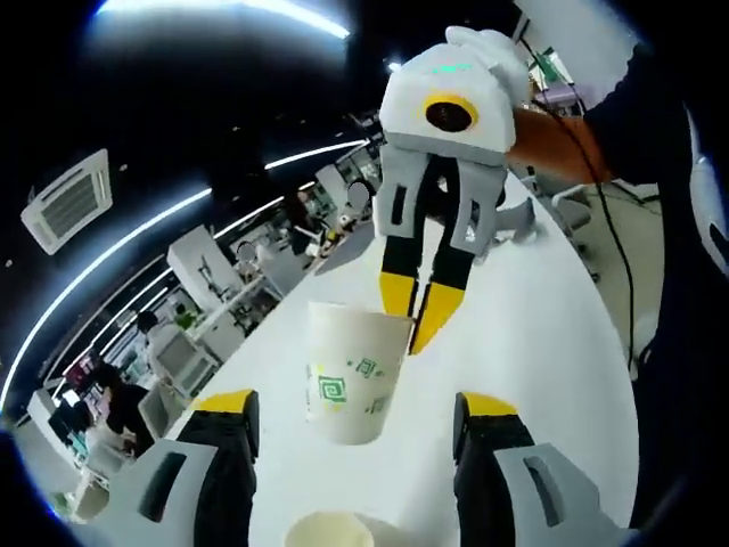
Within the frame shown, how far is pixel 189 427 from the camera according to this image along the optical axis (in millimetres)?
63

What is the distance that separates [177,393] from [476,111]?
2.62m

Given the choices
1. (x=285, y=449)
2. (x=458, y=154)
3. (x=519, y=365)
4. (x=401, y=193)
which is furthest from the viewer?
(x=285, y=449)

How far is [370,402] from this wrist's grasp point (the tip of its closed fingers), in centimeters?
1.8

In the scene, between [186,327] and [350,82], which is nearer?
[186,327]

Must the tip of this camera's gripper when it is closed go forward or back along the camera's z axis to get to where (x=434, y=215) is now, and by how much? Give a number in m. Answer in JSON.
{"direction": "forward", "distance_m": 0.041}

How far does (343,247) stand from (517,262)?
1.09 meters

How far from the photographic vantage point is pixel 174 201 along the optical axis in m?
2.88

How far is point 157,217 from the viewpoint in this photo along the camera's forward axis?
2656 millimetres

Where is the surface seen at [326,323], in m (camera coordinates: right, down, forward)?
(-0.019, 0.020, 0.128)

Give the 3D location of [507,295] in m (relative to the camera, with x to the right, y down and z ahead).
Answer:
(0.250, 0.018, 0.358)

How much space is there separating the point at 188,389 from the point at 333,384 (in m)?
2.46

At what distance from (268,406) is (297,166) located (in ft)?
18.45

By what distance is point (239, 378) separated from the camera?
0.68m

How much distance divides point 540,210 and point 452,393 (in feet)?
1.81

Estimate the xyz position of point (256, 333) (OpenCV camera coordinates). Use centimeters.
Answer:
(-46.2, 21.3, 99.0)

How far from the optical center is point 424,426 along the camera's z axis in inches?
10.14

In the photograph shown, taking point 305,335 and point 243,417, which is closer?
point 243,417

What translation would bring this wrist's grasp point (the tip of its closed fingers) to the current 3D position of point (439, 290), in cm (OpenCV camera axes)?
(5.0, -4.8, 1.8)

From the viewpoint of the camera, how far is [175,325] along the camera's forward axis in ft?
5.87

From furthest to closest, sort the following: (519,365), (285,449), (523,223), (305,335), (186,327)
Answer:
1. (186,327)
2. (305,335)
3. (523,223)
4. (285,449)
5. (519,365)

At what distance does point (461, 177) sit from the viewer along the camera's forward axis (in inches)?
5.22

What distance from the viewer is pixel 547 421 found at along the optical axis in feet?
0.54

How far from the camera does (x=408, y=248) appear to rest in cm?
14.9

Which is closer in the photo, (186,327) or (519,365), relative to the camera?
(519,365)

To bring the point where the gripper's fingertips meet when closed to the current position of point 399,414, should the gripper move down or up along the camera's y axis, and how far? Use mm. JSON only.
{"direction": "down", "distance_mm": 127}

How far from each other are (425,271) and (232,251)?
5465 mm
